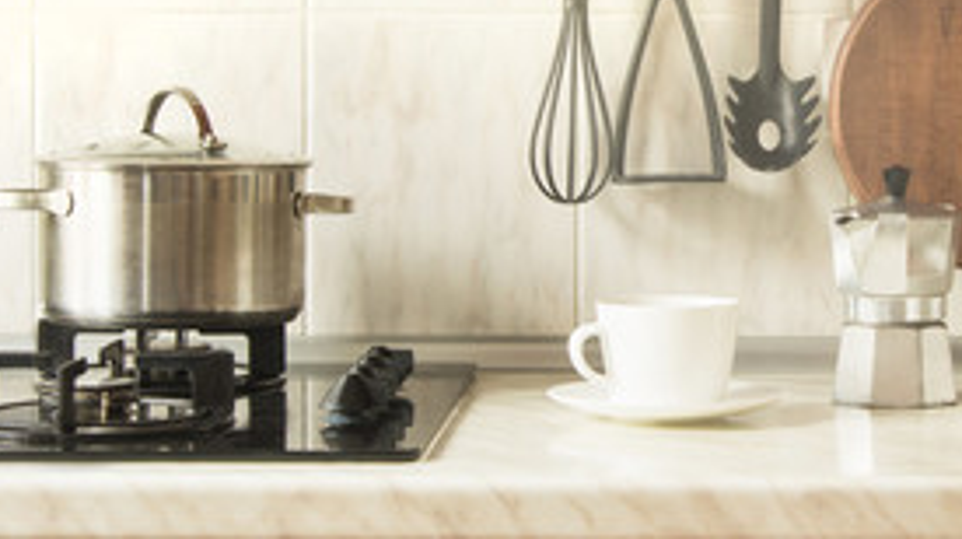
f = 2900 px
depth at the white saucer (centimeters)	186
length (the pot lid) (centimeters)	18
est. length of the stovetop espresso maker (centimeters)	17
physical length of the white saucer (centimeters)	15
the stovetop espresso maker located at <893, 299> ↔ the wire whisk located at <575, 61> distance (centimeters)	32
